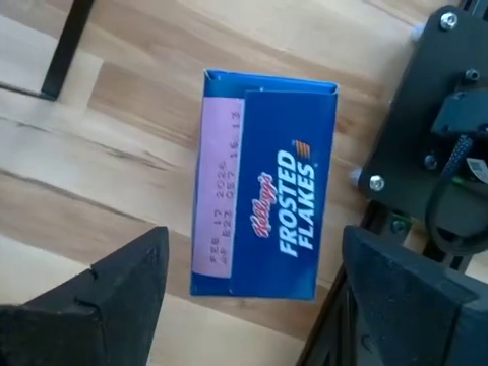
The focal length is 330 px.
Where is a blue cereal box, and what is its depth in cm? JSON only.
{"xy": [266, 224], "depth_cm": 9.9}
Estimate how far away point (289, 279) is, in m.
0.101
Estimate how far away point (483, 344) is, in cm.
5.5
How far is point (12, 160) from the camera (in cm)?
20.7
